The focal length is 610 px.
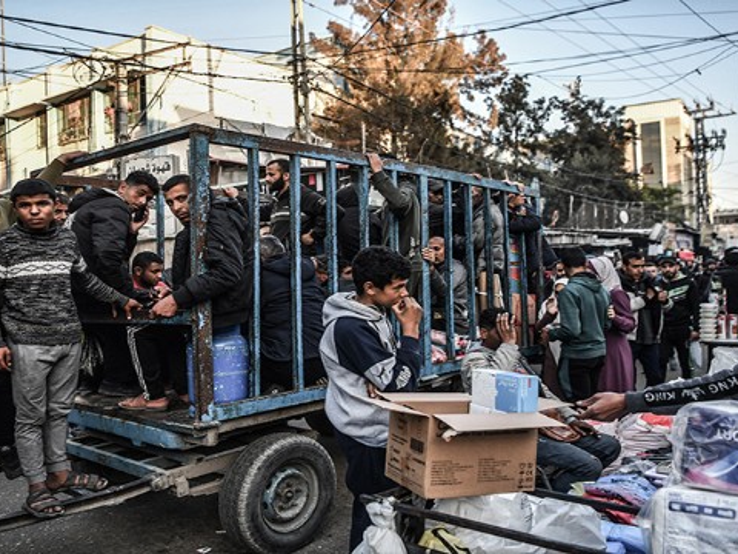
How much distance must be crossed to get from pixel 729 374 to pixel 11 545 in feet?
13.4

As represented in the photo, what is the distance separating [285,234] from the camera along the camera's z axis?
16.0ft

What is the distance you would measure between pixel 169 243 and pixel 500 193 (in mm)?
11220

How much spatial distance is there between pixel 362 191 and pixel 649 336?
474cm

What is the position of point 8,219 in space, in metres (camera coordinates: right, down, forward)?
(-2.22, -0.36, 3.69)

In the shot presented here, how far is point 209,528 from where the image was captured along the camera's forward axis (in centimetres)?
405

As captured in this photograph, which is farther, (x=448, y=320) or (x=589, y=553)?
(x=448, y=320)

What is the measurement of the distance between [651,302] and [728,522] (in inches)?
245

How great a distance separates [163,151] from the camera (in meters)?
15.5

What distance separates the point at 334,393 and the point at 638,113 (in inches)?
2846

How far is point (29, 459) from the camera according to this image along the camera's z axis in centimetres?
311

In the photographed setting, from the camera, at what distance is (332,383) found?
9.52 ft

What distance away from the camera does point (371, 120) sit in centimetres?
1866

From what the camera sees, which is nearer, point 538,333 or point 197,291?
point 197,291

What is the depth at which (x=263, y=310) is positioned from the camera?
3731 millimetres

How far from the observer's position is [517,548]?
2045mm

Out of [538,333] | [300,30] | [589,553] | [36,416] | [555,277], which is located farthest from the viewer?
[300,30]

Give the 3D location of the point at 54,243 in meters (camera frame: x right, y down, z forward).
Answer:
(-1.71, -0.18, 3.27)

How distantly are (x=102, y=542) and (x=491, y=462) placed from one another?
2844 millimetres

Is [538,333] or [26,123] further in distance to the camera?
[26,123]

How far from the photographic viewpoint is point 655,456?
427cm

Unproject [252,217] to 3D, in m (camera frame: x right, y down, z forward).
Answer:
(-0.68, -0.35, 3.53)

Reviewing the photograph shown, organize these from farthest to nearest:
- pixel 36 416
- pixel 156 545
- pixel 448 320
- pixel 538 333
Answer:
pixel 538 333 > pixel 448 320 > pixel 156 545 > pixel 36 416
